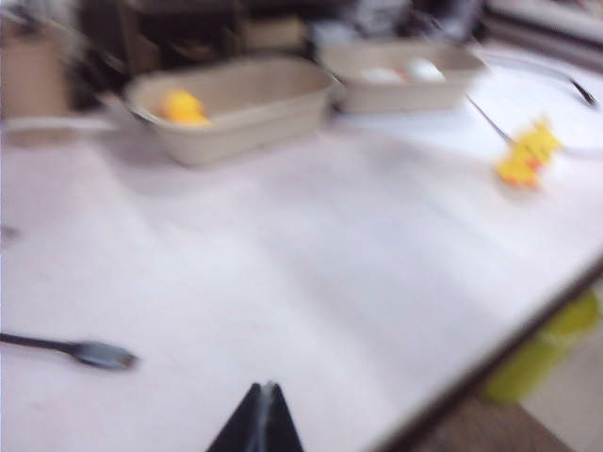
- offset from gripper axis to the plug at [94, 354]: Left by 10.1 cm and down by 8.4 cm
